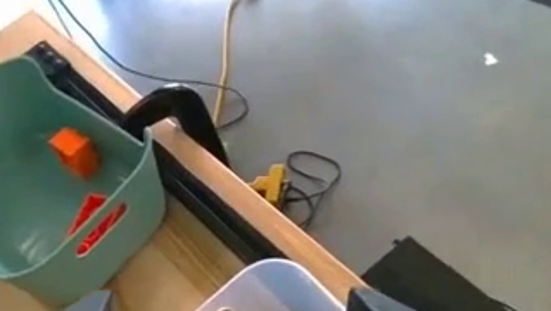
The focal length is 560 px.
deeper object, the surface at 544,83 vs the surface at 121,203: the surface at 544,83
deeper object, the surface at 444,82 vs the surface at 38,272: the surface at 444,82
deeper object, the surface at 327,206 vs the surface at 351,16: the surface at 351,16
depth at the surface at 215,25: 1.90 m
distance from the surface at 38,272 to the surface at 444,82: 1.41 m
3D distance between the surface at 327,206 and the surface at 544,83: 0.62 m
